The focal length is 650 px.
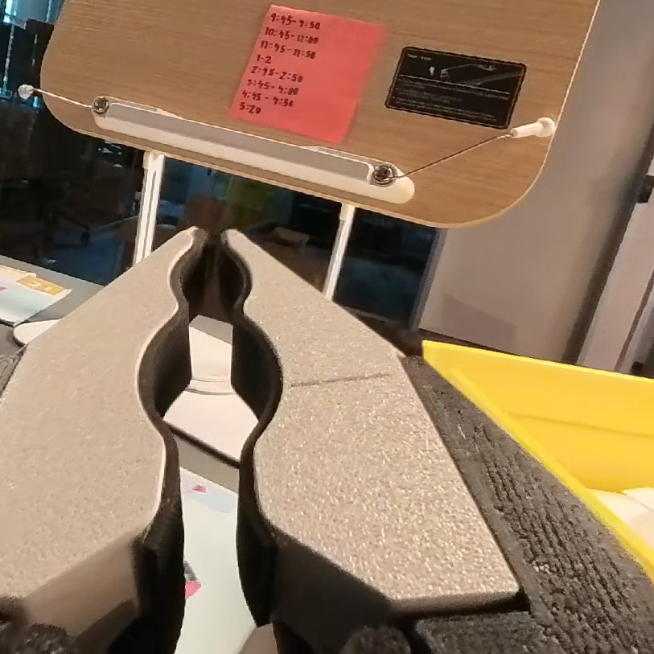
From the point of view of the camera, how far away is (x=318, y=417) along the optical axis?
8.7 cm

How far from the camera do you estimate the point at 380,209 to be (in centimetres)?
38.6

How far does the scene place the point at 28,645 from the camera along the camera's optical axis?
2.27 inches

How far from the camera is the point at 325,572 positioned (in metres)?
0.069

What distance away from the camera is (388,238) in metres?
4.454

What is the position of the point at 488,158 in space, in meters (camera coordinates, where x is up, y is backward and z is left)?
(0.096, -0.381, -0.085)

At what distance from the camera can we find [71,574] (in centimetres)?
6.4

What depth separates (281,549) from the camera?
71mm

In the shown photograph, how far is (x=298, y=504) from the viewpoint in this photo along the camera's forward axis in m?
0.075

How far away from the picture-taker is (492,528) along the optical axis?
0.251 feet
